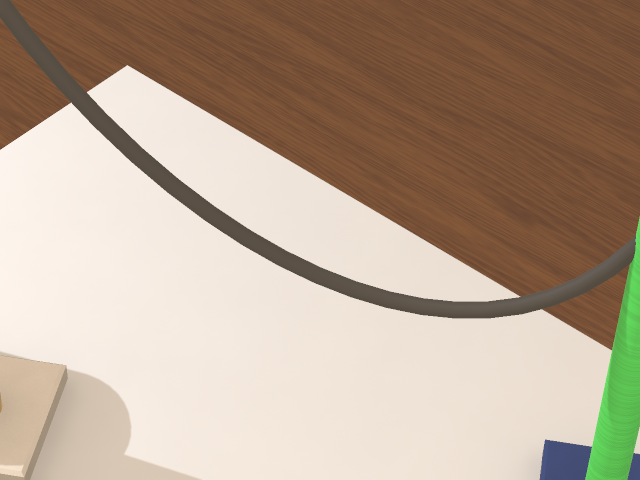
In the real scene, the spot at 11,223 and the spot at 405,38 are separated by 1.32 m, point to point.
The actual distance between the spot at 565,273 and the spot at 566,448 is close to 1.10 m.
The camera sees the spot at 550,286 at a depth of 2.02 m.
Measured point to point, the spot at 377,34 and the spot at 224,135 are 1.22 m apart.
